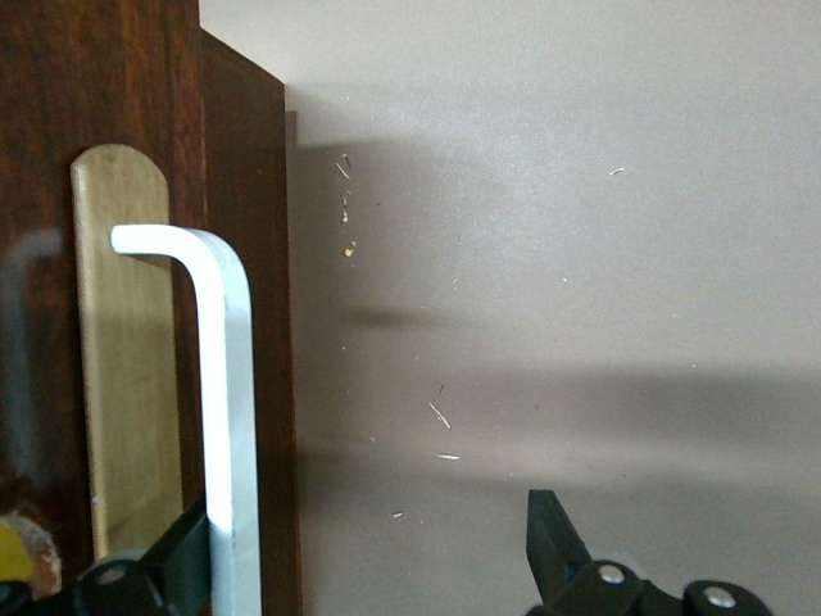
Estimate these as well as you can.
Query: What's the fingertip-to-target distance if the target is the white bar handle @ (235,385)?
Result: Right now, the white bar handle @ (235,385) is 7.0cm from the gripper tips.
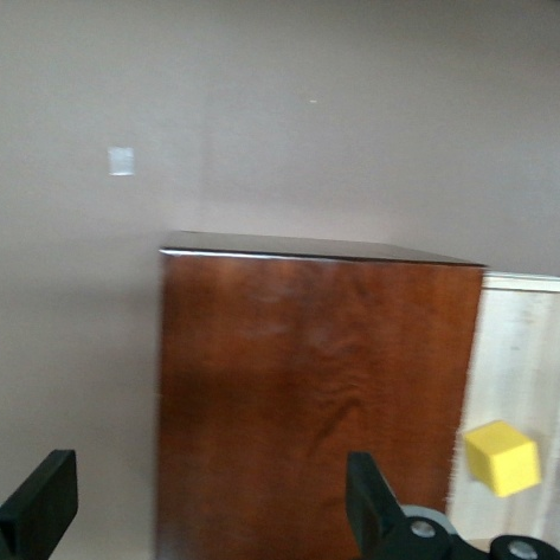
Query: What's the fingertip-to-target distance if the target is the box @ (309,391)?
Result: Right now, the box is 21.0cm from the gripper tips.
